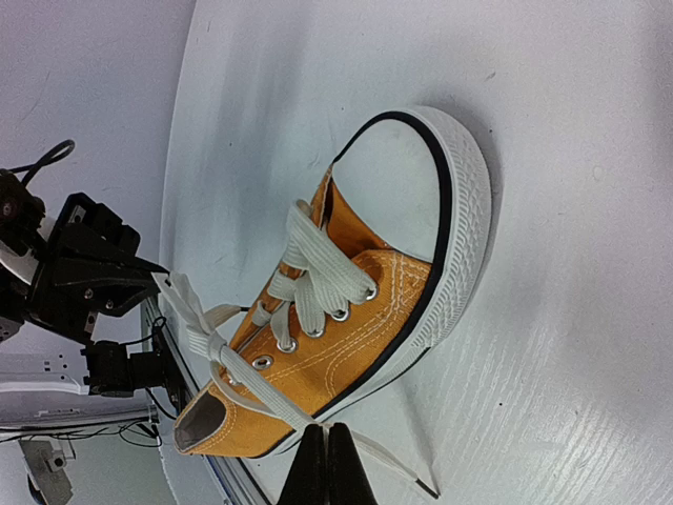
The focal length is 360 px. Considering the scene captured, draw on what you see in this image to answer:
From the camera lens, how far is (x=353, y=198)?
142 mm

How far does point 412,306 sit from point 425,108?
79 millimetres

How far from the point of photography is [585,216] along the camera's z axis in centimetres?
10.3

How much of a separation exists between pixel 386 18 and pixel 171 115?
0.568 metres

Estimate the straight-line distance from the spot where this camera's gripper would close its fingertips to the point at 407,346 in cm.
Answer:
5.6

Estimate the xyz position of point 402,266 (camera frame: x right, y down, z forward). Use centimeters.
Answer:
(2.6, 0.5, 12.9)

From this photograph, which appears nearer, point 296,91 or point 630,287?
point 630,287

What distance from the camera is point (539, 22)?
0.107m

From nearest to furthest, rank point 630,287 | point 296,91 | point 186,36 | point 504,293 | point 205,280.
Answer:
point 630,287 → point 504,293 → point 296,91 → point 205,280 → point 186,36

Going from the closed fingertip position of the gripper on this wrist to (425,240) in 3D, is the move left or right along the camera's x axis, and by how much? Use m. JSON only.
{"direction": "right", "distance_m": 0.031}

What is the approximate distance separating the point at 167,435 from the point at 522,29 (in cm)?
88.1

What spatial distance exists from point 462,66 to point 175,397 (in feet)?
1.833

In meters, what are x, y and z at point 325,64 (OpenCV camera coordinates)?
(-0.002, -0.126, 0.220)

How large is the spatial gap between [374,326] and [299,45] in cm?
22.0

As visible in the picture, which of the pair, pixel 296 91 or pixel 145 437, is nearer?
pixel 296 91

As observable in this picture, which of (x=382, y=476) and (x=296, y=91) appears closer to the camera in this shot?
(x=382, y=476)

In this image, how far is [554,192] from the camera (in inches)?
4.40

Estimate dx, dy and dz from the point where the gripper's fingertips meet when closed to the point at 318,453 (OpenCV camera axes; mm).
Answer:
(-5, -4, -18)

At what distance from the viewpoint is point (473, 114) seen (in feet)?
0.451

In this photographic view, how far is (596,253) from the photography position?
0.100m

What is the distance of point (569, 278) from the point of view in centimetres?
10.8

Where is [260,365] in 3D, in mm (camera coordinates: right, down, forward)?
(-31, 51, 158)

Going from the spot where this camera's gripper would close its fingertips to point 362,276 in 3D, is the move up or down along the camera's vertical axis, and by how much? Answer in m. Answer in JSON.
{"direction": "up", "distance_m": 0.043}

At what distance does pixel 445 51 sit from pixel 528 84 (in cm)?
4.8

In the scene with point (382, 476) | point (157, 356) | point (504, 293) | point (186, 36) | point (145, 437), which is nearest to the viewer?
point (504, 293)

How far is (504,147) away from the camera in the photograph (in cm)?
12.7

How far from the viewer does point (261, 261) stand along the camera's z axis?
0.963 feet
